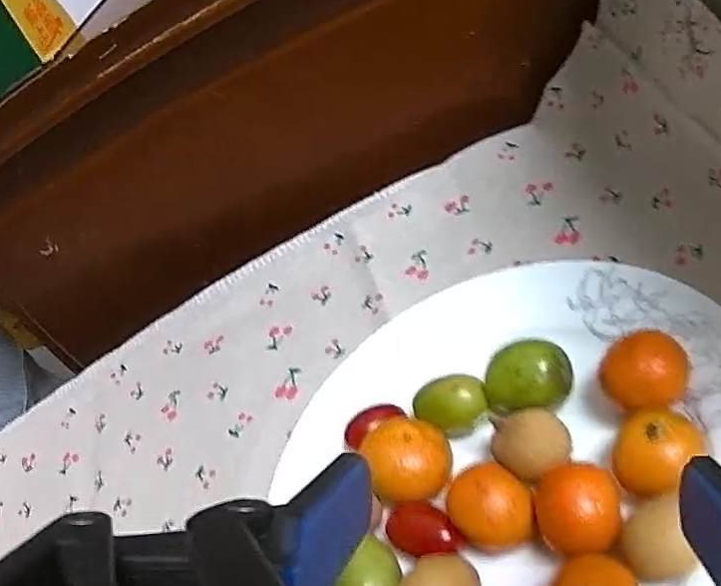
Q1. I need to know if pixel (155, 327) is closer than 100 cm to the camera.
A1. Yes

Q2. Who's farther from the camera here, the tomato at (423, 527) or the oranges at (578, 507)?
A2. The tomato

Q3. Please tell me the depth of pixel (413, 244) as seen from the camera. I need it in centimetres.
A3. 38.3 cm

